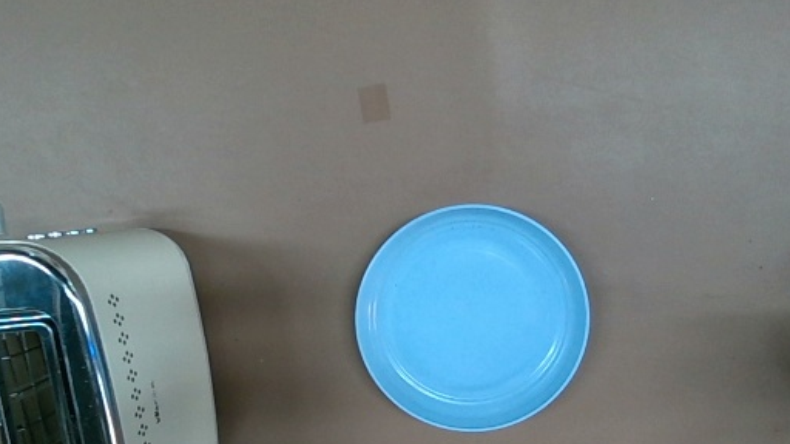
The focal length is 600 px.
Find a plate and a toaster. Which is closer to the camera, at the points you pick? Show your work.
Plate: pixel (471, 301), depth ≈ 52.3 cm
Toaster: pixel (73, 324), depth ≈ 36.7 cm
Compare the depths: 36.7 < 52.3
Answer: toaster
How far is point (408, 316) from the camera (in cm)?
52.8
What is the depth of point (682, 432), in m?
0.539
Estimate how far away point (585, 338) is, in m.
0.511
